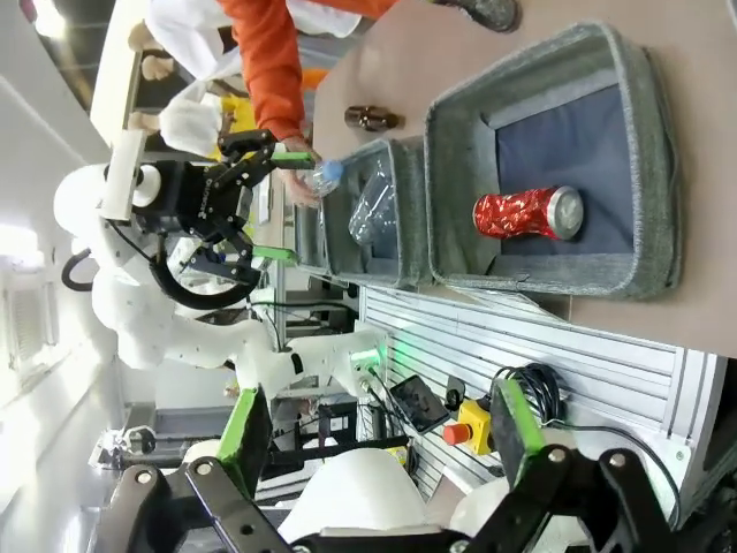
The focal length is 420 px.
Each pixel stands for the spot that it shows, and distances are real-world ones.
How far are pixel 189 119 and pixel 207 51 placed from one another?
1.26 m

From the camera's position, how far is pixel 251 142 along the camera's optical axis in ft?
1.25

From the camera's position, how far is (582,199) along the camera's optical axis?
37.5 cm

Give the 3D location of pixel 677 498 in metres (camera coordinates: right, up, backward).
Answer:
(0.362, -0.251, -0.348)

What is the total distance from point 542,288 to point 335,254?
546mm

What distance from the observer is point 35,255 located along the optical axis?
92.93 inches

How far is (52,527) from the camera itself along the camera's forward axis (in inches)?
77.19

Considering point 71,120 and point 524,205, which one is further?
point 71,120

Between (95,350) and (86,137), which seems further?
(95,350)

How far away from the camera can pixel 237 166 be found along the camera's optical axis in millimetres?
381

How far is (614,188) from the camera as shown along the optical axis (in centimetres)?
33.6

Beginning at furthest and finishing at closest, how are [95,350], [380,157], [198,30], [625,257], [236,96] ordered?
[95,350], [236,96], [198,30], [380,157], [625,257]

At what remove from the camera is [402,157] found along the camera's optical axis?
570mm

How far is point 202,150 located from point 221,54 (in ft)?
4.43

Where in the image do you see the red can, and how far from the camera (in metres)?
[529,214], 0.396 metres

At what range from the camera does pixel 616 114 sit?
0.32 metres

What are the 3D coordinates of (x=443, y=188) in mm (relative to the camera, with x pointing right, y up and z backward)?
(93, 120, -510)

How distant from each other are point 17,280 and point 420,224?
2.83 m
